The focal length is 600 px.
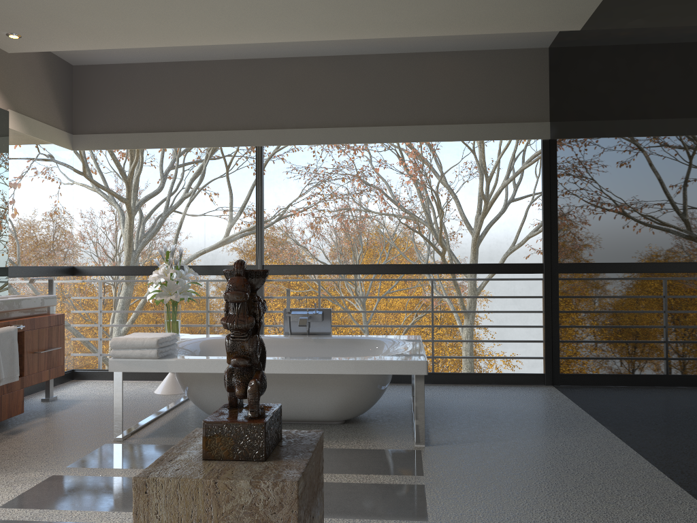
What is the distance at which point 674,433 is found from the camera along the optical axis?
2.94 m

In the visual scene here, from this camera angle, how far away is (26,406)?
4.66m

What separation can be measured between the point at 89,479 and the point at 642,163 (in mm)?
3340

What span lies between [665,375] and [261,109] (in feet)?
13.2

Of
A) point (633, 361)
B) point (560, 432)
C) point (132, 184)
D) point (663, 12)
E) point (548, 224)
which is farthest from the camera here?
point (132, 184)

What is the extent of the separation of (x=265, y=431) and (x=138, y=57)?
5.24 meters

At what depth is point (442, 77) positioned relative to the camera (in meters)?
5.45

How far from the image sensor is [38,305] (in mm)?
4494

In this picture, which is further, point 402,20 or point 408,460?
point 402,20

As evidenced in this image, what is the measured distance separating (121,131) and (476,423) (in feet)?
13.6

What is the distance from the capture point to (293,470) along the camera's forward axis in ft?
3.52

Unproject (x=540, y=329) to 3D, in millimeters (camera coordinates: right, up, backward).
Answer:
(2300, -890, -7219)

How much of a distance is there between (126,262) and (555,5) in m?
15.2

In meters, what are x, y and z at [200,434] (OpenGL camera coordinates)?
(-0.32, -0.39, -1.31)

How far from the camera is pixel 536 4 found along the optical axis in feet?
13.1

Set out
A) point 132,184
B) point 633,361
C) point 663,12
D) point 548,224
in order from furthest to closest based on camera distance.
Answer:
point 132,184 → point 548,224 → point 633,361 → point 663,12

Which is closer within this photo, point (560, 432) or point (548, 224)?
point (560, 432)

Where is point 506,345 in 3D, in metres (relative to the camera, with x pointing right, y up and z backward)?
(1.84, -1.05, -7.05)

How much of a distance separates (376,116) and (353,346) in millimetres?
2142

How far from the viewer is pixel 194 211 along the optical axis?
7641 millimetres

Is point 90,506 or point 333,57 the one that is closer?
point 90,506

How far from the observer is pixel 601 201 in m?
3.99

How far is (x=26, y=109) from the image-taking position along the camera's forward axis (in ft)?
16.5
